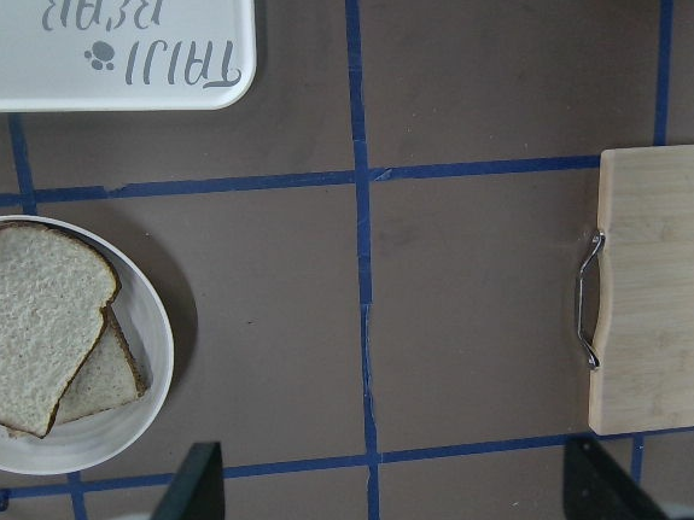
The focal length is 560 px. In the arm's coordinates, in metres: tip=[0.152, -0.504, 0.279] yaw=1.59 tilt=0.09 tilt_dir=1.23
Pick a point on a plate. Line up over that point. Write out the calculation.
Plate: pixel (83, 443)
Where the gripper would land: (332, 272)
Gap right in the picture ≈ -0.197 m
Gap up in the picture ≈ -0.126 m
Picture right, in the arm's axes = (cos(yaw), sin(yaw)) = (cos(1.59), sin(1.59)) = (-0.019, 1.000)
Picture up, in the arm's axes = (-sin(yaw), cos(yaw)) = (-1.000, -0.019)
Move = gap right * picture right + gap up * picture up = -0.197 * (-0.019, 1.000) + (-0.126) * (-1.000, -0.019) = (0.130, -0.195) m
Target = tip + move = (0.152, -0.504) + (0.130, -0.195) = (0.282, -0.699) m
Length of the move = sqrt(0.130^2 + (-0.195)^2) = 0.234 m
Lined up already (within 0.02 m)? 0.234 >= 0.02, so no
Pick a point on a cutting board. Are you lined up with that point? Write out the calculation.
Cutting board: pixel (663, 333)
Where the gripper would land: (332, 272)
Gap right in the picture ≈ 0.269 m
Gap up in the picture ≈ -0.058 m
Picture right, in the arm's axes = (cos(yaw), sin(yaw)) = (cos(1.59), sin(1.59)) = (-0.019, 1.000)
Picture up, in the arm's axes = (-sin(yaw), cos(yaw)) = (-1.000, -0.019)
Move = gap right * picture right + gap up * picture up = 0.269 * (-0.019, 1.000) + (-0.058) * (-1.000, -0.019) = (0.053, 0.270) m
Target = tip + move = (0.152, -0.504) + (0.053, 0.270) = (0.205, -0.234) m
Length of the move = sqrt(0.053^2 + 0.270^2) = 0.275 m
Lined up (within 0.02 m)? 0.275 >= 0.02, so no
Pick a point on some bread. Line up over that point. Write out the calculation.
Bread: pixel (38, 288)
Where the gripper would land: (332, 272)
Gap right in the picture ≈ -0.207 m
Gap up in the picture ≈ 0.003 m
Picture right, in the arm's axes = (cos(yaw), sin(yaw)) = (cos(1.59), sin(1.59)) = (-0.019, 1.000)
Picture up, in the arm's axes = (-sin(yaw), cos(yaw)) = (-1.000, -0.019)
Move = gap right * picture right + gap up * picture up = -0.207 * (-0.019, 1.000) + 0.003 * (-1.000, -0.019) = (0.001, -0.207) m
Target = tip + move = (0.152, -0.504) + (0.001, -0.207) = (0.153, -0.711) m
Length of the move = sqrt(0.001^2 + (-0.207)^2) = 0.207 m
Lined up already (within 0.02 m)? 0.207 >= 0.02, so no
